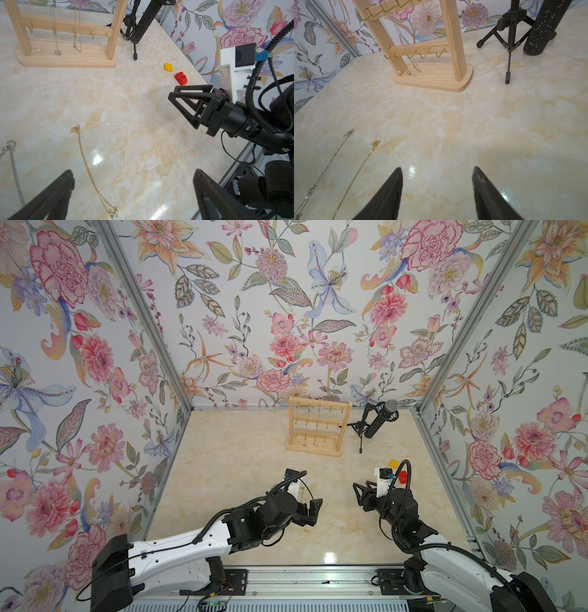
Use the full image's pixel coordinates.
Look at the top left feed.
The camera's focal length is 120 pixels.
<question>Need to know the nearer one: the light natural-wood jewelry display stand seen at column 66, row 61 or the small tripod seen at column 147, row 17.</question>
<answer>In the depth comparison of the light natural-wood jewelry display stand seen at column 66, row 61 and the small tripod seen at column 147, row 17, the closer one is the light natural-wood jewelry display stand.</answer>
<question>At what distance from the camera does the surface at column 251, row 23 appear?</question>
<answer>The distance between the camera and the surface at column 251, row 23 comes out to 499 mm.</answer>
<question>Which is farther out, the surface at column 115, row 150 or the cream marble-patterned table seen at column 131, row 114?</question>
<answer>Given the surface at column 115, row 150 and the cream marble-patterned table seen at column 131, row 114, the farther one from the lens is the cream marble-patterned table seen at column 131, row 114.</answer>
<question>What is the distance between the camera and the surface at column 46, row 93?</question>
<answer>In this image, the depth of the surface at column 46, row 93 is roughly 258 mm.</answer>
<question>For this image, is the surface at column 274, row 197 less than 530 mm away from the camera?</question>
<answer>yes</answer>
